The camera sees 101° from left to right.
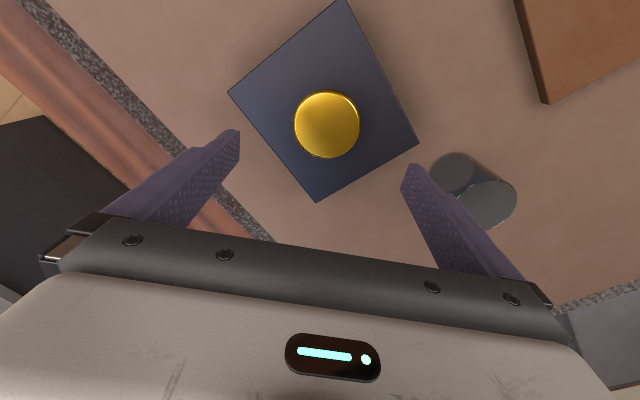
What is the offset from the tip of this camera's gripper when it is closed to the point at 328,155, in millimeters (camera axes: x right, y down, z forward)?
(6, -18, 78)

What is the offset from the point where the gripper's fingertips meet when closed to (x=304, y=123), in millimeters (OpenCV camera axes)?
(-18, -47, 62)

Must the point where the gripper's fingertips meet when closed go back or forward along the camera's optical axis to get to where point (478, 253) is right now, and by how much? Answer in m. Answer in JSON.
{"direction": "back", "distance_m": 0.092}

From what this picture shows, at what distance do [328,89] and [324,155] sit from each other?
65 millimetres

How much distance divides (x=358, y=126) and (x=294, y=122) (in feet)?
0.212

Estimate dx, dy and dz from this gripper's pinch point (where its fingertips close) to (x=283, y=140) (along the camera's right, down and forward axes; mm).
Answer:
(-46, -40, 107)

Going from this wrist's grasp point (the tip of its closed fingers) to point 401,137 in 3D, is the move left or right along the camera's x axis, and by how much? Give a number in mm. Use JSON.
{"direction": "right", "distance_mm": 91}

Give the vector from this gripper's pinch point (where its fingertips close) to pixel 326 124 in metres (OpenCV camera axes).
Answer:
(0.004, -0.046, 0.061)

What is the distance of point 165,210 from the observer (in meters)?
0.107

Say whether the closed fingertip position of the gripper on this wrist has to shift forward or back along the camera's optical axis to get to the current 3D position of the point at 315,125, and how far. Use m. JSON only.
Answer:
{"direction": "forward", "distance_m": 0.062}

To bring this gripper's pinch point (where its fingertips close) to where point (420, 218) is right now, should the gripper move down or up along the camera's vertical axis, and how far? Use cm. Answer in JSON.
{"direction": "down", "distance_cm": 4.2}

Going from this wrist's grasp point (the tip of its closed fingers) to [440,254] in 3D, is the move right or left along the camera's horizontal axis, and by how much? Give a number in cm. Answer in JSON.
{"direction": "right", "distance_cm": 6.0}

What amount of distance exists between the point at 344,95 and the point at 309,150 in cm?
6.5

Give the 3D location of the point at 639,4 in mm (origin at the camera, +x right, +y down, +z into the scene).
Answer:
(331, -203, 276)

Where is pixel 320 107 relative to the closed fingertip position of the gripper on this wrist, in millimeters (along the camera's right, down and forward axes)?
(-2, -60, 53)

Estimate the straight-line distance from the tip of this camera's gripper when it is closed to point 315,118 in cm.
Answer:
7.8

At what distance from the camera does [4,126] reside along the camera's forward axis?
1011mm

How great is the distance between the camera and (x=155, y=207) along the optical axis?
0.101 m

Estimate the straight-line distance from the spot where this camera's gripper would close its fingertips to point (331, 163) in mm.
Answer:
121

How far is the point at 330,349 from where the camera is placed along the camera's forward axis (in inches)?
2.09
